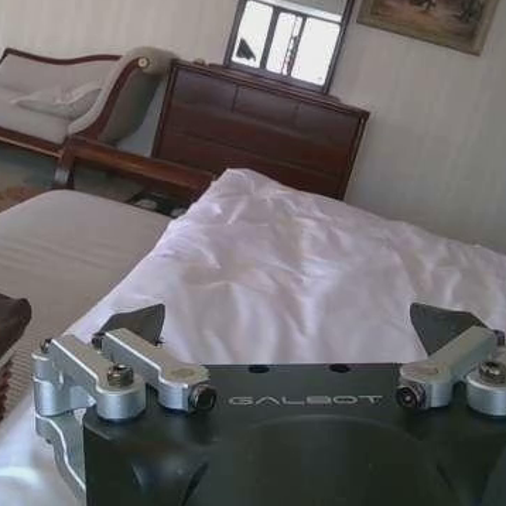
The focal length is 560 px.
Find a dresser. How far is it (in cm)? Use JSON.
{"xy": [229, 118], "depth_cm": 309.2}
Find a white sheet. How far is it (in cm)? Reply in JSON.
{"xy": [273, 273], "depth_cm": 94.0}
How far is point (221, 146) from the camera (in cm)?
312.5
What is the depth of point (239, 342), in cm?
66.6
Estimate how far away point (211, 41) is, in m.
3.44
